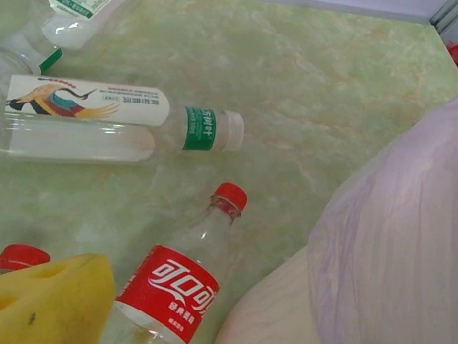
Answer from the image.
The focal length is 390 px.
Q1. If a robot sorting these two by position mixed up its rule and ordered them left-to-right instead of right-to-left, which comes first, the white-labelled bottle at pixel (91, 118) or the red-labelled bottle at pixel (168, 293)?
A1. the white-labelled bottle

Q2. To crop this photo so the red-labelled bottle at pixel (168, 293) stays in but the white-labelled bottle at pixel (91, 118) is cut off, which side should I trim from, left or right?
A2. left

